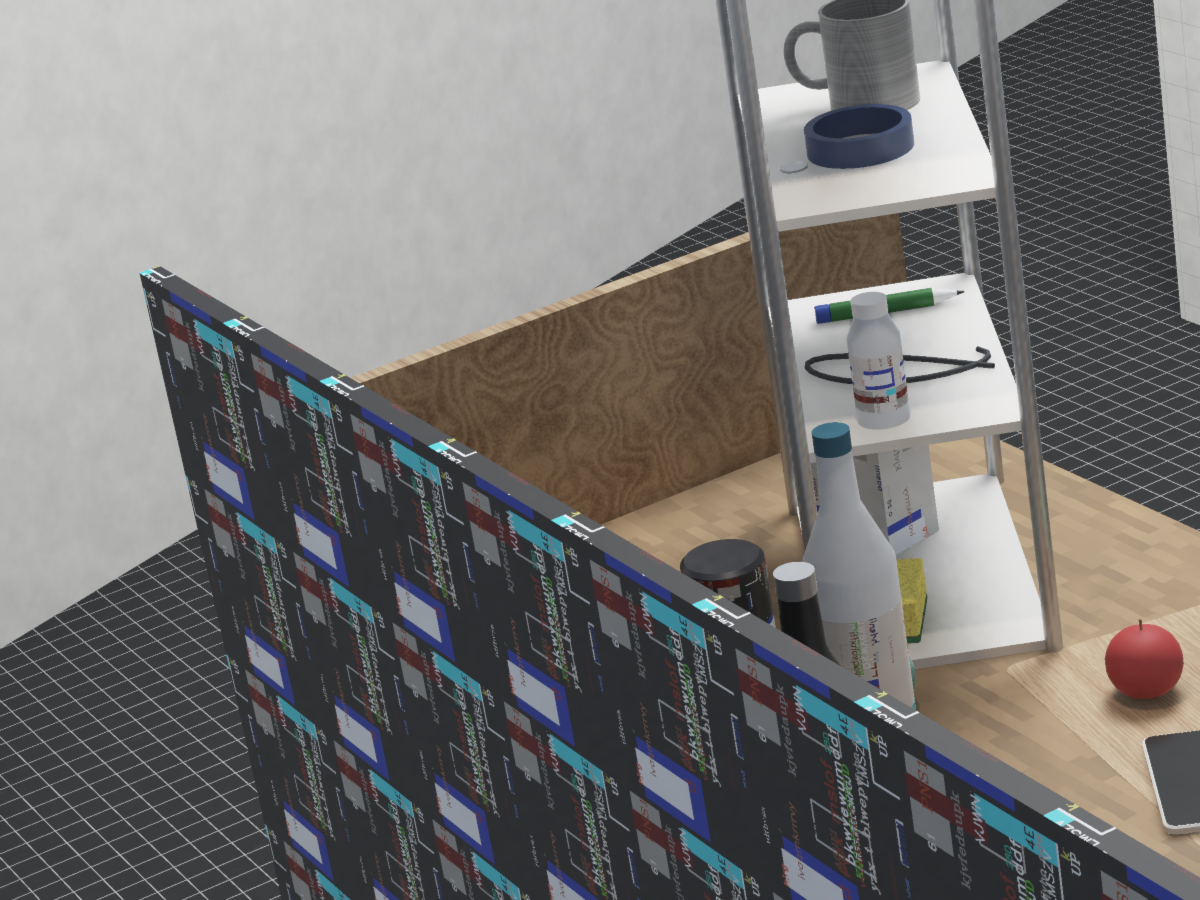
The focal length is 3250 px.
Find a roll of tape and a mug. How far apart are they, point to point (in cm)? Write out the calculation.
Roll of tape: pixel (860, 149), depth ~ 270.4 cm
Mug: pixel (862, 53), depth ~ 279.5 cm
Gap in the image plane ~ 9.2 cm
Depth gap = 279.5 - 270.4 = 9.1 cm
Straight-line distance = sqrt(gap in the image plane**2 + depth gap**2) = sqrt(9.2**2 + 9.1**2) = 12.9 cm
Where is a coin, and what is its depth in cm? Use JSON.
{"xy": [793, 167], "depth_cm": 273.1}
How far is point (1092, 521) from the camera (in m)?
3.00
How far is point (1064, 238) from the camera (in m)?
5.68
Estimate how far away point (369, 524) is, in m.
2.57
